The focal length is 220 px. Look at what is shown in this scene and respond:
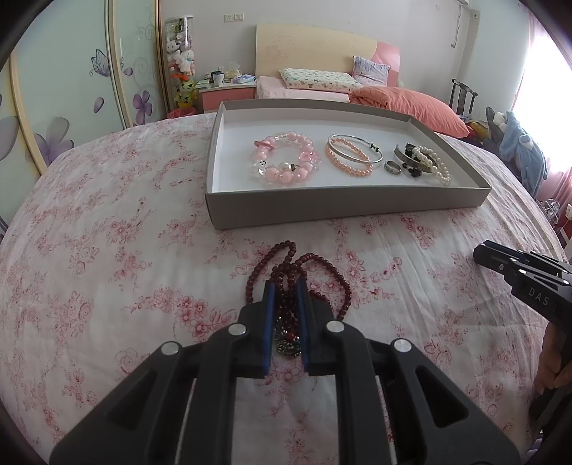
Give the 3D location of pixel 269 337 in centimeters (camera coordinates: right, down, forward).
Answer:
(-0.6, 3.8, 7.4)

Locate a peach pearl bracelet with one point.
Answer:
(349, 170)

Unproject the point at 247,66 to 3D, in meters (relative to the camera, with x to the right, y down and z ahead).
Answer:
(-0.339, -1.517, 1.557)

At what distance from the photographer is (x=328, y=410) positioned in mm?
85

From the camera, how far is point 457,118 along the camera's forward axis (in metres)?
0.919

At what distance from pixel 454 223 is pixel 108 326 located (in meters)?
0.313

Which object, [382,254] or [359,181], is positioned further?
[359,181]

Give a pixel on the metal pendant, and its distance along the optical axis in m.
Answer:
(287, 345), 0.106 m

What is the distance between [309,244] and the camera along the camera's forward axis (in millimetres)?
153

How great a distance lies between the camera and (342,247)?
0.153 m

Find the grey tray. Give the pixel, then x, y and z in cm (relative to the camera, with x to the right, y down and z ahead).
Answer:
[343,207], at (4.3, -1.9, 15.8)

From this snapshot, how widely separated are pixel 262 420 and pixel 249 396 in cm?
1.5

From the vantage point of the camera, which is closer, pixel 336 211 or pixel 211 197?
pixel 211 197

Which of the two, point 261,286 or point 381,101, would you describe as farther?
point 381,101

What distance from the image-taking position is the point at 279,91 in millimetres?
1320

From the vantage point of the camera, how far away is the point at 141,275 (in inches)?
4.94

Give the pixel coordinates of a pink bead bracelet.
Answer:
[286,157]

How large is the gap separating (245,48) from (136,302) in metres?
2.150

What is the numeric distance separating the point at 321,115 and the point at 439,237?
0.235 meters

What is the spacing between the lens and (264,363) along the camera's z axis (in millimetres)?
61

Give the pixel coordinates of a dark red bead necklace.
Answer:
(311,267)

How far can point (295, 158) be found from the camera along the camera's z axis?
0.703 ft
